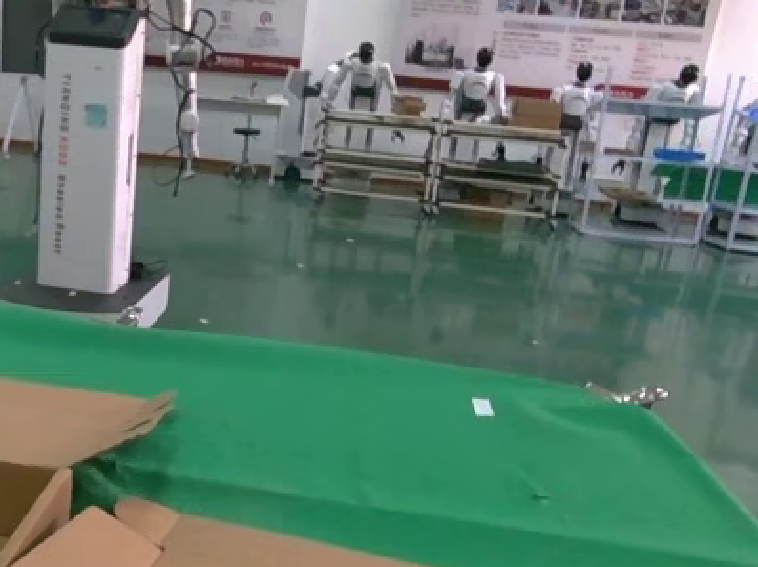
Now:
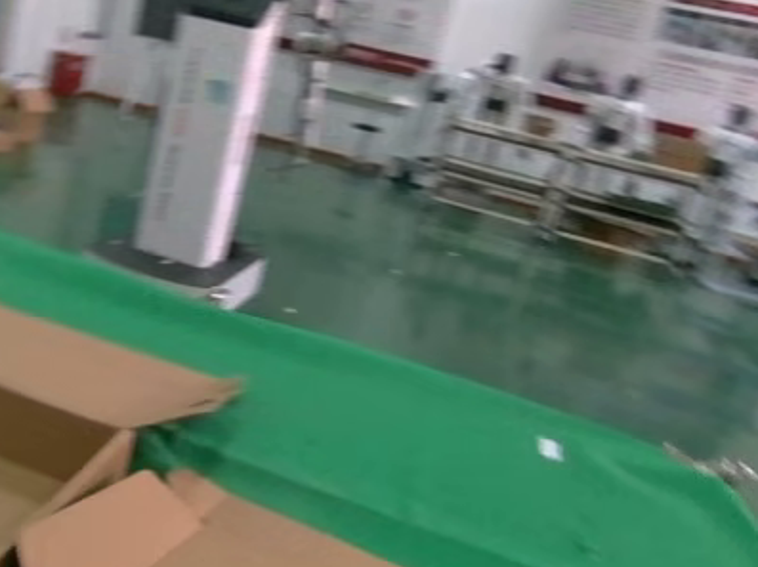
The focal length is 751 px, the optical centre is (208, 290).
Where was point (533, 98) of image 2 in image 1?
[398, 81]
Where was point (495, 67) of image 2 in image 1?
[359, 57]
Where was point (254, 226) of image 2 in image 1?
[155, 243]
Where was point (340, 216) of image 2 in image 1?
[237, 221]
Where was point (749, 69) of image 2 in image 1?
[584, 28]
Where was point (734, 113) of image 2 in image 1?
[578, 70]
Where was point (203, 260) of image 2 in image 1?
[109, 285]
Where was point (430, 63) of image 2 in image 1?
[296, 61]
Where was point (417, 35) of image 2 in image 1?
[279, 36]
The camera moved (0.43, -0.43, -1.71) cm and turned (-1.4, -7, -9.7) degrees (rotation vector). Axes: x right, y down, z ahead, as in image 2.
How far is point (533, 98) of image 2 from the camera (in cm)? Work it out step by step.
In image 1: (398, 81)
Lens distortion: small
Corrected for the turn = (398, 81) rotated by (1.4, 7, 9.7) degrees = (537, 97)
Parallax in x = 537 - 533 = 4 px, too small to triangulate
Depth by eye ≈ 560.9 cm
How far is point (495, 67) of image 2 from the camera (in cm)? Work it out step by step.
In image 1: (359, 57)
Lens distortion: small
Corrected for the turn = (359, 57) rotated by (1.4, 7, 9.7) degrees = (500, 66)
Parallax in x = 500 - 495 = 5 px, too small to triangulate
Depth by eye ≈ 567.2 cm
